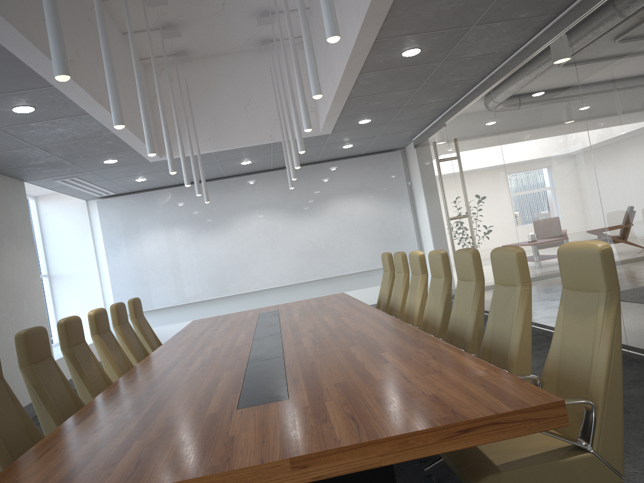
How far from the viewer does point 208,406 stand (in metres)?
2.94

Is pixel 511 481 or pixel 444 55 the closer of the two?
pixel 511 481

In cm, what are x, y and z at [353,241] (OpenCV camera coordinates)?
(69, -1, 1217)

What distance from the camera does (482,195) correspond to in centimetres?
846

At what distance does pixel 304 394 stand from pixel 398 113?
6707 mm

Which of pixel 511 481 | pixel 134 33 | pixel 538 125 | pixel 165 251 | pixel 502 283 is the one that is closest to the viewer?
pixel 511 481

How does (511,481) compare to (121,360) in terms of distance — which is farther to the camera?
(121,360)

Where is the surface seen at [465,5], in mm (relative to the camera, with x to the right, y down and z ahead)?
(1272, -2085, 4937)

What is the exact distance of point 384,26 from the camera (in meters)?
5.08

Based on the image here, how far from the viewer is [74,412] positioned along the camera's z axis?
14.2 ft

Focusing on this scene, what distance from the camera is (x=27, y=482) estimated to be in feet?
7.32

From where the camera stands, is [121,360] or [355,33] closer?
[355,33]

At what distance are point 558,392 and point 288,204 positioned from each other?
30.7ft

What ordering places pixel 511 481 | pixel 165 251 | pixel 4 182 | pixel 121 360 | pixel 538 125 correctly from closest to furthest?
1. pixel 511 481
2. pixel 121 360
3. pixel 538 125
4. pixel 4 182
5. pixel 165 251

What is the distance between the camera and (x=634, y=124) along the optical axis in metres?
4.85

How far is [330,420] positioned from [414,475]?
1.74 meters

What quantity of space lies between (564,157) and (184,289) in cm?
823

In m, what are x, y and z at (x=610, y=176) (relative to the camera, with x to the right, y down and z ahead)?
(2.75, -0.62, 5.32)

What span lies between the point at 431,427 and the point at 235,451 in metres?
0.75

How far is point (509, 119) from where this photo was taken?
23.5 ft

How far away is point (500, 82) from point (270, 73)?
3734 mm

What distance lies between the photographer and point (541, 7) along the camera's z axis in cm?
531

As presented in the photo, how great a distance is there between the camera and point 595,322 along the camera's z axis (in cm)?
281
